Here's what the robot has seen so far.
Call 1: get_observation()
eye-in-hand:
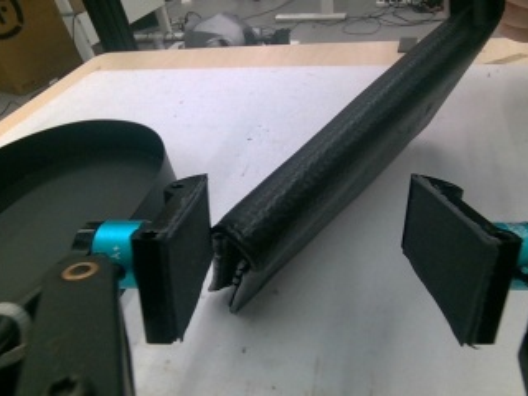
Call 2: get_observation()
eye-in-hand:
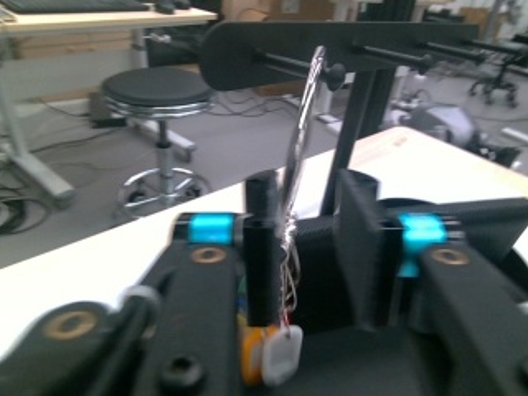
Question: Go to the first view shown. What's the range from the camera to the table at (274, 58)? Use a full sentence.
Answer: The range from the camera to the table at (274, 58) is 43.7 cm.

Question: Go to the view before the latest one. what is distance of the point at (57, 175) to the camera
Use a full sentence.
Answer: The point at (57, 175) lies at roughly 29.4 cm from the camera.

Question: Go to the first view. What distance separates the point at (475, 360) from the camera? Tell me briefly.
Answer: The point at (475, 360) is at a depth of 14.4 cm.

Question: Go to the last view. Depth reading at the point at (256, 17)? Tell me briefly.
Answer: The depth at the point at (256, 17) is 230.7 cm.

